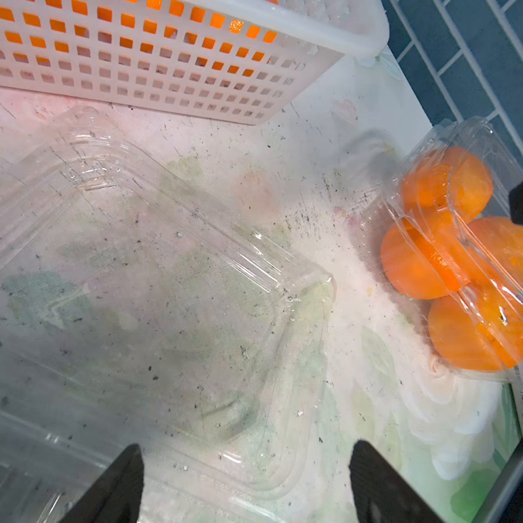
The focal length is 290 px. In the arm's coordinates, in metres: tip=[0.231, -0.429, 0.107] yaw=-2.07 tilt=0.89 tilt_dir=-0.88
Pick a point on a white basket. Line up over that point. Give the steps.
White basket: pixel (168, 55)
Spot straight below the gripper: (182, 420)
Error right in the picture ~ -0.035 m
Error up in the picture ~ 0.195 m
Picture right, in the arm's axes = (cos(yaw), sin(yaw)) = (cos(-2.07), sin(-2.07)) = (-0.479, -0.878)
Picture up, in the arm's axes = (-sin(yaw), cos(yaw)) = (0.878, -0.479)
Move = error right * picture right + error up * picture up = -0.035 * (-0.479, -0.878) + 0.195 * (0.878, -0.479) = (0.188, -0.063) m
Goal = tip + move = (0.231, -0.429) + (0.188, -0.063) = (0.419, -0.492) m
Distance to move = sqrt(0.188**2 + (-0.063)**2) = 0.198 m
Lined up before moving (within 0.02 m)? 0.198 >= 0.02, so no
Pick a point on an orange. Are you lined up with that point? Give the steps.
Orange: pixel (485, 344)
Spot straight below the gripper: (182, 420)
Error right in the picture ~ 0.227 m
Error up in the picture ~ 0.047 m
Picture right, in the arm's axes = (cos(yaw), sin(yaw)) = (cos(-2.07), sin(-2.07)) = (-0.479, -0.878)
Picture up, in the arm's axes = (-sin(yaw), cos(yaw)) = (0.878, -0.479)
Move = error right * picture right + error up * picture up = 0.227 * (-0.479, -0.878) + 0.047 * (0.878, -0.479) = (-0.067, -0.222) m
Goal = tip + move = (0.231, -0.429) + (-0.067, -0.222) = (0.164, -0.651) m
Distance to move = sqrt((-0.067)**2 + (-0.222)**2) = 0.232 m
Lined up (within 0.02 m)? 0.232 >= 0.02, so no
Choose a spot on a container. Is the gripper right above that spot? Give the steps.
Container: pixel (78, 317)
Spot straight below the gripper: (182, 420)
Error right in the picture ~ -0.063 m
Error up in the picture ~ 0.053 m
Picture right, in the arm's axes = (cos(yaw), sin(yaw)) = (cos(-2.07), sin(-2.07)) = (-0.479, -0.878)
Picture up, in the arm's axes = (-sin(yaw), cos(yaw)) = (0.878, -0.479)
Move = error right * picture right + error up * picture up = -0.063 * (-0.479, -0.878) + 0.053 * (0.878, -0.479) = (0.077, 0.030) m
Goal = tip + move = (0.231, -0.429) + (0.077, 0.030) = (0.308, -0.399) m
Distance to move = sqrt(0.077**2 + 0.030**2) = 0.083 m
Lined up (within 0.02 m)? 0.083 >= 0.02, so no
